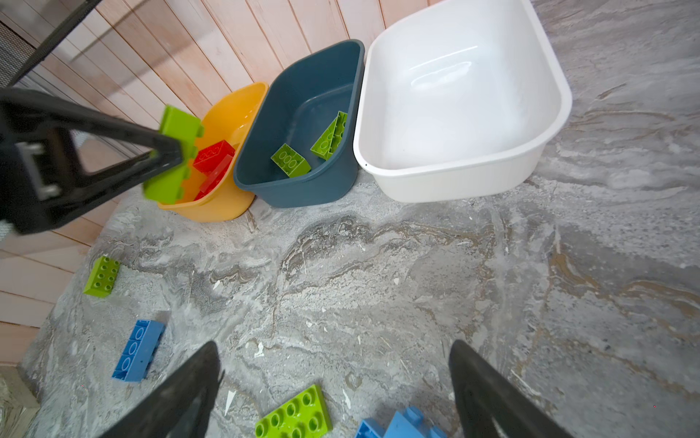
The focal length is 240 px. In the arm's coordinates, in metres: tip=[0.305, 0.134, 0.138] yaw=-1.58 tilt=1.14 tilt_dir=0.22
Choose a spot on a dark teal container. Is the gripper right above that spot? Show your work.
Dark teal container: pixel (317, 87)
Where the gripper would land: (411, 381)
Offset right in the picture ≈ -0.087 m
Offset up in the picture ≈ 0.409 m
Picture right, in the arm's axes = (cos(yaw), sin(yaw)) = (cos(-1.58), sin(-1.58)) = (-0.009, -1.000)
Picture up, in the arm's axes = (-sin(yaw), cos(yaw)) = (1.000, -0.009)
Move = offset right * picture right + offset up * picture up = -0.087 * (-0.009, -1.000) + 0.409 * (1.000, -0.009) = (0.410, 0.083) m
Target = tip + move = (0.305, 0.134) + (0.410, 0.083) = (0.715, 0.217) m
Distance to move = sqrt(0.410^2 + 0.083^2) = 0.418 m
Lined up (within 0.02 m)? 0.418 >= 0.02, so no
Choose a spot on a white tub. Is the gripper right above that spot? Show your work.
White tub: pixel (465, 99)
Where the gripper would land: (411, 381)
Offset right in the picture ≈ 0.113 m
Offset up in the picture ≈ 0.270 m
Picture right, in the arm's axes = (cos(yaw), sin(yaw)) = (cos(-1.58), sin(-1.58)) = (-0.009, -1.000)
Picture up, in the arm's axes = (-sin(yaw), cos(yaw)) = (1.000, -0.009)
Move = offset right * picture right + offset up * picture up = 0.113 * (-0.009, -1.000) + 0.270 * (1.000, -0.009) = (0.269, -0.115) m
Target = tip + move = (0.305, 0.134) + (0.269, -0.115) = (0.574, 0.019) m
Distance to move = sqrt(0.269^2 + (-0.115)^2) = 0.293 m
Lined up (within 0.02 m)? 0.293 >= 0.02, so no
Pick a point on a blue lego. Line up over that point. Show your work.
Blue lego: pixel (144, 339)
Where the gripper would land: (411, 381)
Offset right in the picture ≈ -0.328 m
Offset up in the picture ≈ 0.047 m
Picture right, in the arm's axes = (cos(yaw), sin(yaw)) = (cos(-1.58), sin(-1.58)) = (-0.009, -1.000)
Picture up, in the arm's axes = (-sin(yaw), cos(yaw)) = (1.000, -0.009)
Move = offset right * picture right + offset up * picture up = -0.328 * (-0.009, -1.000) + 0.047 * (1.000, -0.009) = (0.050, 0.328) m
Target = tip + move = (0.305, 0.134) + (0.050, 0.328) = (0.355, 0.462) m
Distance to move = sqrt(0.050^2 + 0.328^2) = 0.332 m
Lined up before the move (within 0.02 m)? 0.332 >= 0.02, so no
